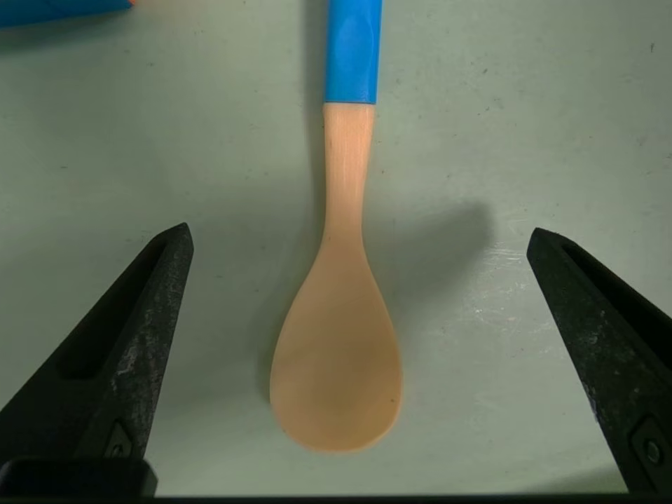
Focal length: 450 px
How far does the camera sit from the spot at pixel column 276, row 390 in cm? Just the number.
Answer:
13.6
Estimate, in the real 3D scene, the distance from the spot at pixel column 526, row 39 to the spoon seen at column 339, row 315. In cm, please. Just the number.
Answer:
10.0
How far from the spot at pixel column 225, row 454 is the spot at pixel column 433, row 329 in cm? Just the number.
Answer:
7.9
the spot at pixel column 99, row 403 or the spot at pixel column 433, row 329 nearer to camera
Answer:
spot at pixel column 99, row 403
What's the depth to the spot at pixel column 381, row 385 in cm? Just the number.
Answer:
14.1
